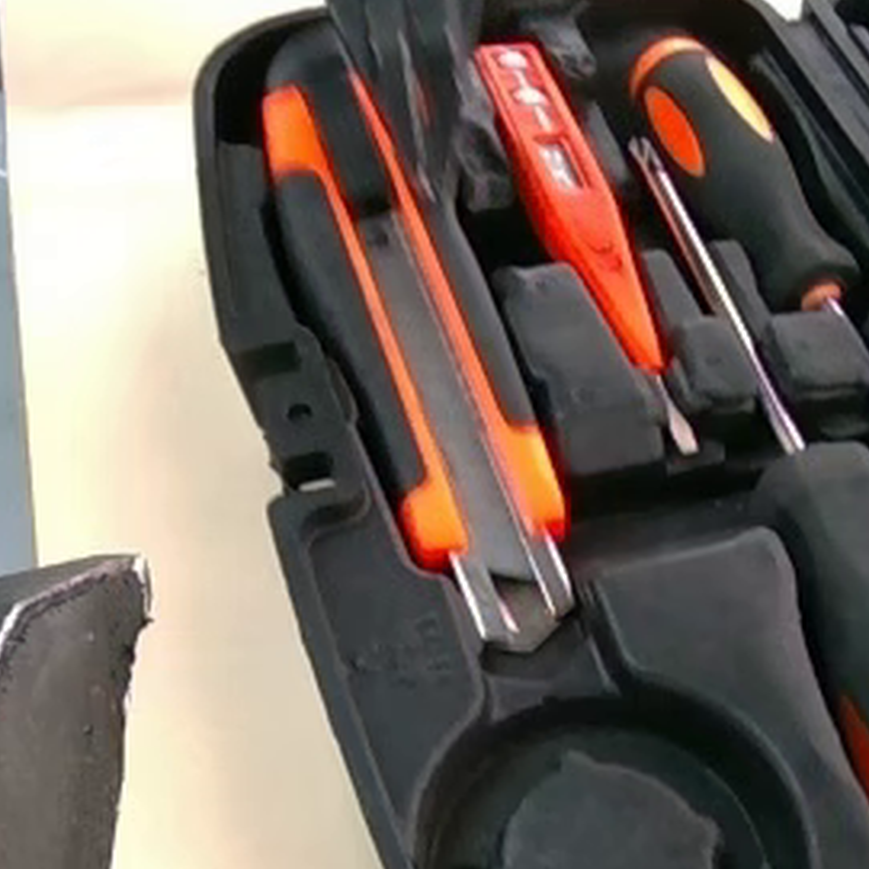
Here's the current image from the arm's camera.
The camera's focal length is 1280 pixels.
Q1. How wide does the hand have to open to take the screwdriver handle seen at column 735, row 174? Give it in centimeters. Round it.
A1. Approximately 2 centimeters.

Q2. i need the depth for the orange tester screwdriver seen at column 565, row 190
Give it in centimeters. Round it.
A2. Approximately 27 centimeters.

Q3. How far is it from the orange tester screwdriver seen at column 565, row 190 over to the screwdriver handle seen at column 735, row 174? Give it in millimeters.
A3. Best guess: 37 millimeters.

